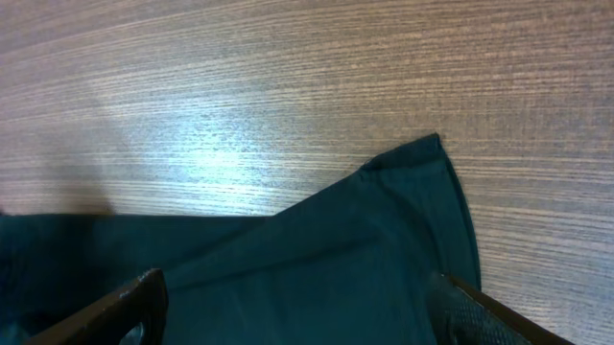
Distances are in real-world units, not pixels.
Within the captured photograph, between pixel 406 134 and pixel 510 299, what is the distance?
0.102 meters

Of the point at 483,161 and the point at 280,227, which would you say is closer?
the point at 483,161

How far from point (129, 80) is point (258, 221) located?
0.165 metres

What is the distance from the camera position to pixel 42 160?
299mm

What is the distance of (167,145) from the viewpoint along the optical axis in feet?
0.798

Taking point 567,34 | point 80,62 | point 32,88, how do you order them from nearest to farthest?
point 567,34, point 80,62, point 32,88

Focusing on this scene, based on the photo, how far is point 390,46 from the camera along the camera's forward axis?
0.183 metres

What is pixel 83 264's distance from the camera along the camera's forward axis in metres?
0.273

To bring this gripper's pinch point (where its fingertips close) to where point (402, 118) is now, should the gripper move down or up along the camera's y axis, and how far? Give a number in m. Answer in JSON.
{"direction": "up", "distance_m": 0.066}

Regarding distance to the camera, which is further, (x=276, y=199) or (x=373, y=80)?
(x=276, y=199)

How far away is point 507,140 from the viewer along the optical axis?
16.1 centimetres

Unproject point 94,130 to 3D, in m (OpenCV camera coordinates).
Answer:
(-0.185, -0.036, 0.273)

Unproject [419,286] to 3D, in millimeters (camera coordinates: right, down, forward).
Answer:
(65, 65, 174)

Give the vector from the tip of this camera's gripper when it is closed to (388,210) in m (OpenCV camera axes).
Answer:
(0.049, -0.012, 0.085)

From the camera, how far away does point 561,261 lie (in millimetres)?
153

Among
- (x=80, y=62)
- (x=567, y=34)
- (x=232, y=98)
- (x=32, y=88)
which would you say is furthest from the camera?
(x=32, y=88)

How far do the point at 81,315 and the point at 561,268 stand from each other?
0.644 ft

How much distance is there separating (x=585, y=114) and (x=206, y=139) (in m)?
0.223

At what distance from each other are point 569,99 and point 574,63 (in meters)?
0.017

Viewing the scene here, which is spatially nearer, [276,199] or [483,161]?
[483,161]

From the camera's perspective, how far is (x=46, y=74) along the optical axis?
0.297 metres

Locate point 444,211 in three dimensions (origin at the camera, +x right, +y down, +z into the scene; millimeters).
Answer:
(77, 22, 170)

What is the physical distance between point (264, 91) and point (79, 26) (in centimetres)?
20.6

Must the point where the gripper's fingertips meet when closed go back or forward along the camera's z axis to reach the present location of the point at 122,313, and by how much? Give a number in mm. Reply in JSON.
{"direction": "back", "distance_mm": 25}

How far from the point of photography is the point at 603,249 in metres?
0.147

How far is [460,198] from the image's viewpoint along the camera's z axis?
168mm

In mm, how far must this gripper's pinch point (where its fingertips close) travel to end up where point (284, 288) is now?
118
